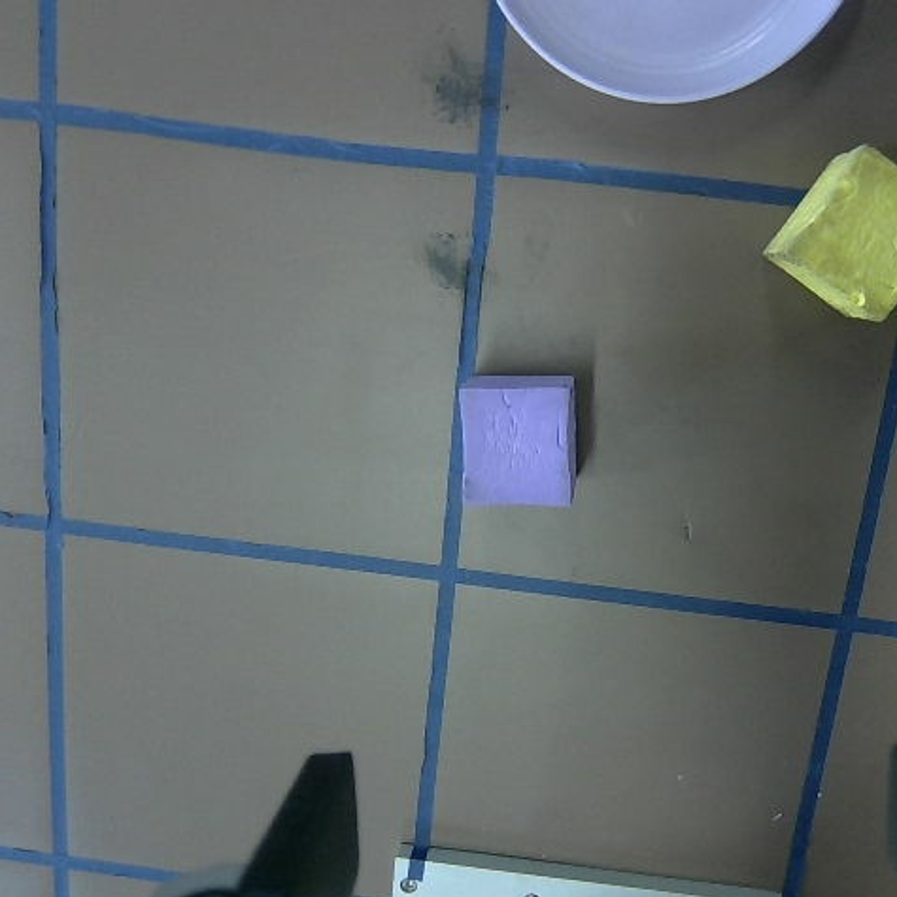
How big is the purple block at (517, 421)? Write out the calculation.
Actual size ~ 6.5 cm
Opposite edges: (517, 376), (517, 503)
Size in the image = 503 - 376 = 127 px
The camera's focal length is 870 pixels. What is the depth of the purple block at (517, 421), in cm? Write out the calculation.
Depth = focal length * actual size / size in the image = 870 * 6.5 / 127 = 44.5 cm
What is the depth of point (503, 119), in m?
0.467
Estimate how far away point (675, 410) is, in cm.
49.8
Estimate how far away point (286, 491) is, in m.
0.519
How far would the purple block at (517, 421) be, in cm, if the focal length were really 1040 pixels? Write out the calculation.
Depth = focal length * actual size / size in the image = 1040 * 6.5 / 127 = 53.2 cm
